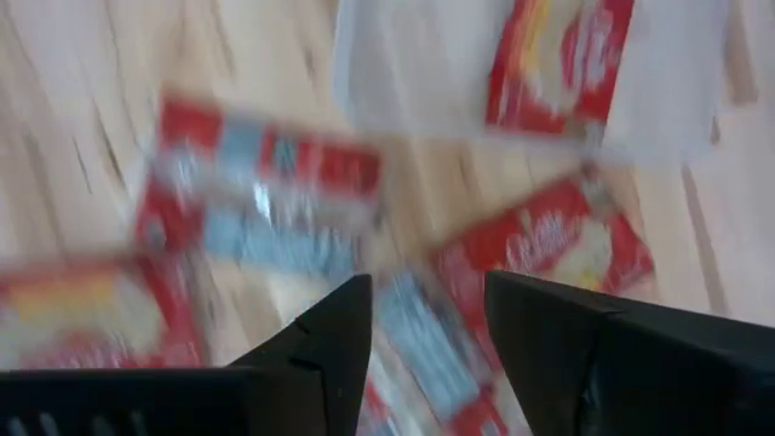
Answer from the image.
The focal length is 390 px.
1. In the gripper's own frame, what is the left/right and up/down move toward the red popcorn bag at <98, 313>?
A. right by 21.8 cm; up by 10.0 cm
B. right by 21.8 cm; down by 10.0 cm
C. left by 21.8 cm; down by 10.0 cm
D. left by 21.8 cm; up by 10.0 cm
C
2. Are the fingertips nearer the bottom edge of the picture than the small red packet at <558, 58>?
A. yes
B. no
A
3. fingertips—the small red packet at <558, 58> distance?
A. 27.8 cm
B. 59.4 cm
A
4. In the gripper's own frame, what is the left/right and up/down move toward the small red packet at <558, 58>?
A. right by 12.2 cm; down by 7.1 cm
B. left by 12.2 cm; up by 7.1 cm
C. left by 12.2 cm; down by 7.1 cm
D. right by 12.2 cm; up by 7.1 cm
D
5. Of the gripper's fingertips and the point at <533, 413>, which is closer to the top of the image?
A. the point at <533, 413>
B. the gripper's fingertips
B
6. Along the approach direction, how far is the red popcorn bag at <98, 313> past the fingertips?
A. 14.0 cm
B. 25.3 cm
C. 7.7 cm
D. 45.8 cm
A
